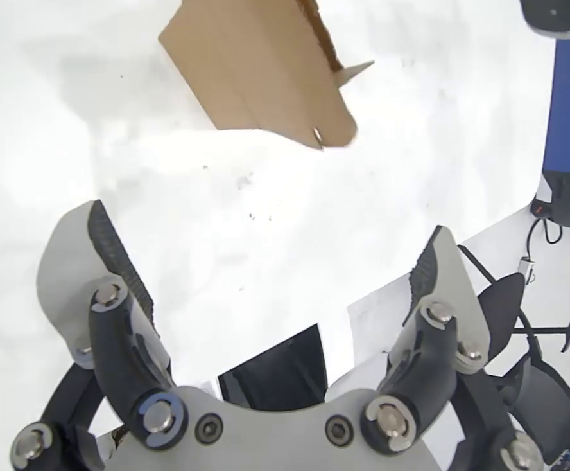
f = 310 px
Estimate, in the real 3D scene, the distance from the surface at (117, 424) to the surface at (11, 121). [inches] Just the number. 10.0
Kindly provide the distance between the surface at (140, 243) and the surface at (128, 48). [inches] Just the number. 5.7
How much distance separates the camera from the surface at (271, 301)? [inches] Just the number. 13.4
Can you tell if the surface at (558, 244) is more than 150 in away from the camera? No
Camera-to-surface at (140, 243) range? [inches] Just the number. 9.6
Find the depth of the surface at (11, 121). [inches] Just the number. 6.9
Say which is nearer to the lens: the surface at (428, 413) or the surface at (117, 424). surface at (428, 413)
